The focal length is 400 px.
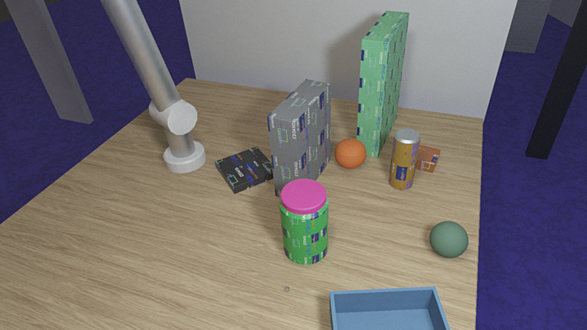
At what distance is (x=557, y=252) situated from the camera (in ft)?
5.279

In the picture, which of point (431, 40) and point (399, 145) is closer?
point (399, 145)

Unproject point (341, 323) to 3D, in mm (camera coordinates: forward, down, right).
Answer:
(649, 254, 77)

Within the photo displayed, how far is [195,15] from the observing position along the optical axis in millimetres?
1319

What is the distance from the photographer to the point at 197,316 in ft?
2.212

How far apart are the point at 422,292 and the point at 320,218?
0.646 feet

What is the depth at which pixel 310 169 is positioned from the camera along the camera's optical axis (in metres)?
0.881

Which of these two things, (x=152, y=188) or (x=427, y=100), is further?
(x=427, y=100)

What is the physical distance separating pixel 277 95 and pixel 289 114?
1.680 ft

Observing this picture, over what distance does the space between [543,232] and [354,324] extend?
1.416 metres

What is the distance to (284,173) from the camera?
841 mm

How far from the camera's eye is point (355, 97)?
50.66 inches

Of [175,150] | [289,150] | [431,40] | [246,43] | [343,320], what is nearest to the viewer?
[343,320]

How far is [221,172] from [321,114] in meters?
0.281

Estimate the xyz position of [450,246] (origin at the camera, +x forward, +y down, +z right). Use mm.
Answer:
(702, 142, 273)

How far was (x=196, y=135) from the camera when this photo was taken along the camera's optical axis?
3.639 ft

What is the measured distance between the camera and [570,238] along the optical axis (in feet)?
5.454
